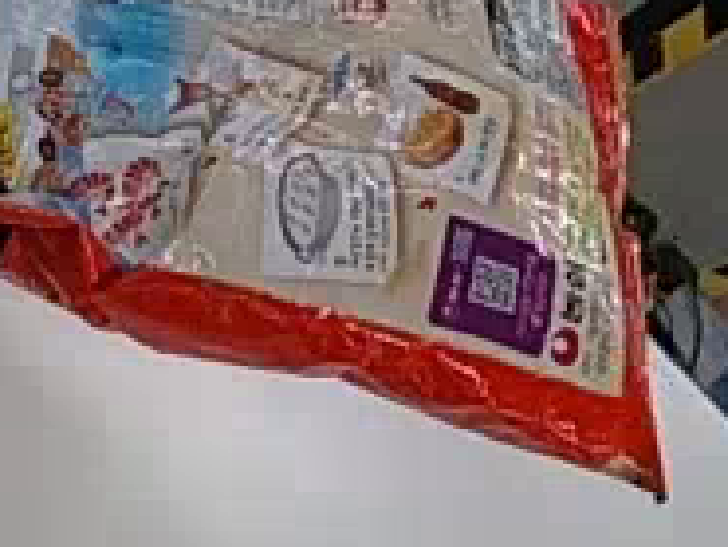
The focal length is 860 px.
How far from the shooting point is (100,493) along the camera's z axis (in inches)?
14.48

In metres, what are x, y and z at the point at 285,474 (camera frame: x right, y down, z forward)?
(-0.041, 0.099, 0.433)

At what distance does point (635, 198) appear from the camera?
2341 mm

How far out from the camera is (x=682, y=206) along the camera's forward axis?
230.8 cm

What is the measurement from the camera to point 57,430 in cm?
36.4

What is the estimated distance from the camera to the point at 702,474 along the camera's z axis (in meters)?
0.644

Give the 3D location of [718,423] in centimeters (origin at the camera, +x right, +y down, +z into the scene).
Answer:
(25.9, 10.9, 67.8)

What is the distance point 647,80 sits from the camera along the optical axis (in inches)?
84.27

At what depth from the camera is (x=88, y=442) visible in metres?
0.372

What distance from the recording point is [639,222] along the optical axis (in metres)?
2.292

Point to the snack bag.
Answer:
(297, 151)
